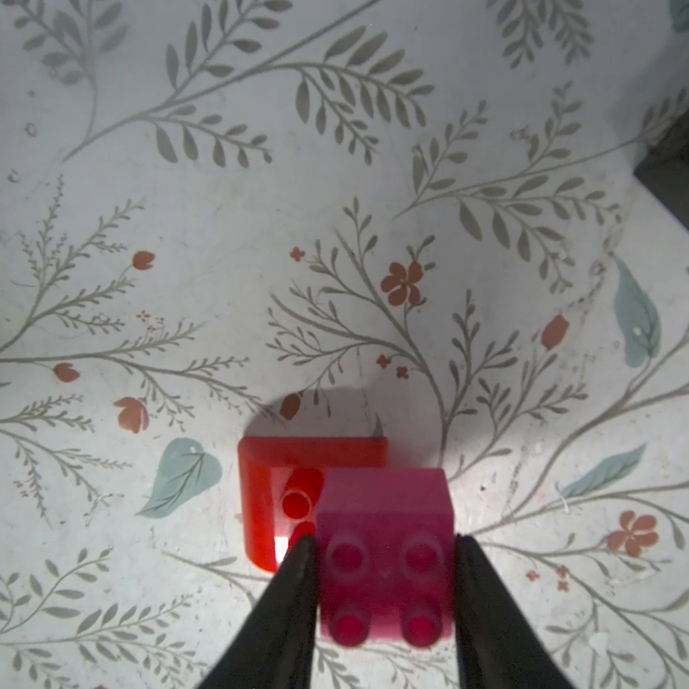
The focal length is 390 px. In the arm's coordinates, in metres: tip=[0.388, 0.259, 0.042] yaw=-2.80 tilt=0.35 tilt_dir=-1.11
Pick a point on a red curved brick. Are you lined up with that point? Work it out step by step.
Red curved brick: pixel (267, 495)
Where the gripper would land: (393, 558)
Offset right in the image ≈ -0.039 m
Offset up in the image ≈ 0.004 m
Image right, in the arm's axes = (cos(yaw), sin(yaw)) = (cos(-2.80), sin(-2.80)) = (-0.942, -0.335)
Image up, in the arm's axes = (-sin(yaw), cos(yaw)) = (0.335, -0.942)
Move = offset right × image right + offset up × image up = -0.039 × (-0.942, -0.335) + 0.004 × (0.335, -0.942) = (0.038, 0.009) m
Target = tip + move = (0.388, 0.259) + (0.038, 0.009) = (0.426, 0.268) m
Distance to move = √(0.038² + 0.009²) = 0.039 m
Lined up (within 0.02 m)? 0.039 ≥ 0.02, so no
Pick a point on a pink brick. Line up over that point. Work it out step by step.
Pink brick: pixel (385, 507)
Where the gripper would land: (393, 558)
Offset right in the image ≈ -0.002 m
Offset up in the image ≈ 0.016 m
Image right, in the arm's axes = (cos(yaw), sin(yaw)) = (cos(-2.80), sin(-2.80)) = (-0.942, -0.335)
Image up, in the arm's axes = (-sin(yaw), cos(yaw)) = (0.335, -0.942)
Move = offset right × image right + offset up × image up = -0.002 × (-0.942, -0.335) + 0.016 × (0.335, -0.942) = (0.007, -0.014) m
Target = tip + move = (0.388, 0.259) + (0.007, -0.014) = (0.395, 0.245) m
Distance to move = √(0.007² + (-0.014)²) = 0.016 m
Lined up before moving (within 0.02 m)? 0.016 < 0.02, so yes
